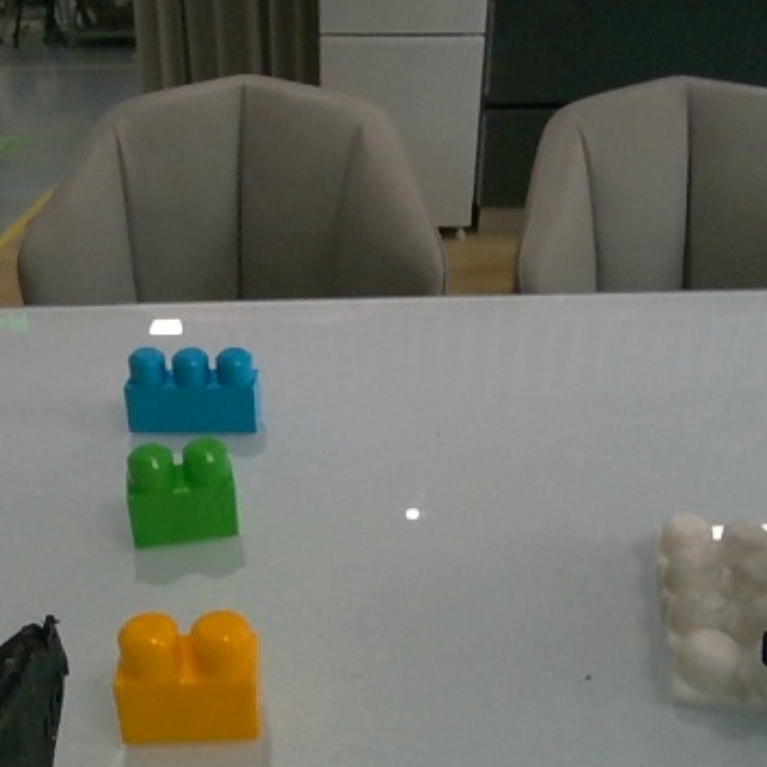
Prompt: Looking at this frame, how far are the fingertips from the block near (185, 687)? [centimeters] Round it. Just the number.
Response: 30

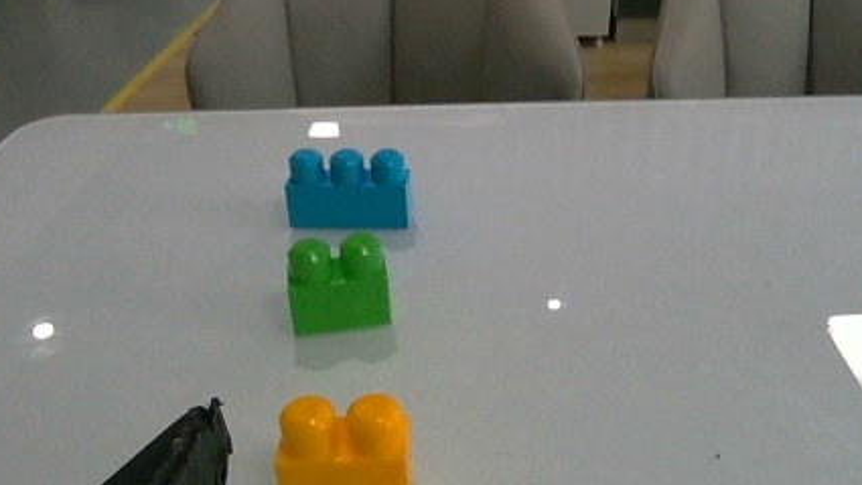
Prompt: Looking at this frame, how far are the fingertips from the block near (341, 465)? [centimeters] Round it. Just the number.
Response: 30

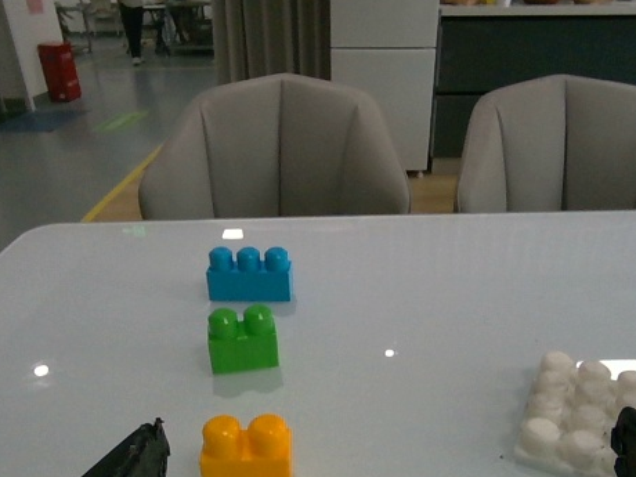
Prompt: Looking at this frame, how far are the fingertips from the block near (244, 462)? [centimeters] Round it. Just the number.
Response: 30

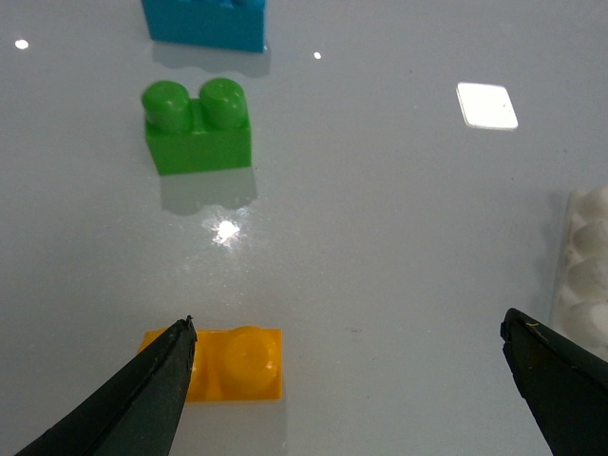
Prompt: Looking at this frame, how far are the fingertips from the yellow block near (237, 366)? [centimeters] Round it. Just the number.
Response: 8

